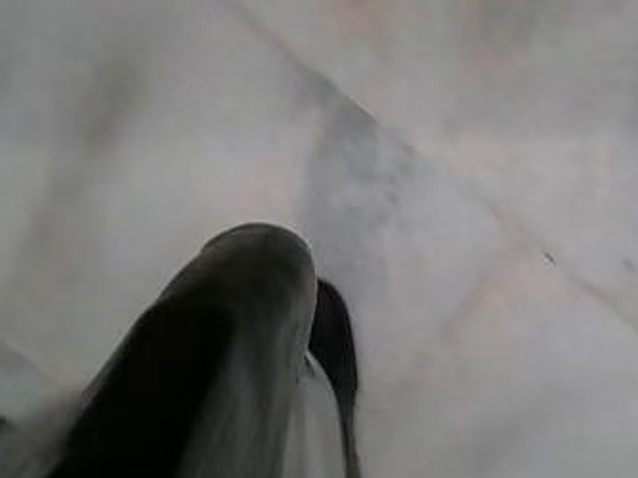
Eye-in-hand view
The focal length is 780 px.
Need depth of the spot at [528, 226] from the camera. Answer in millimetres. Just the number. 620
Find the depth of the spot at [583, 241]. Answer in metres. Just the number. 0.62
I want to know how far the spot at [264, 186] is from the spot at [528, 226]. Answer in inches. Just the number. 8
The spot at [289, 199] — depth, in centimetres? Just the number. 63
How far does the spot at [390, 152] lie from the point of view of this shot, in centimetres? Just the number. 63
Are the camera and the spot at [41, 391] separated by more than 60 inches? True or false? False.
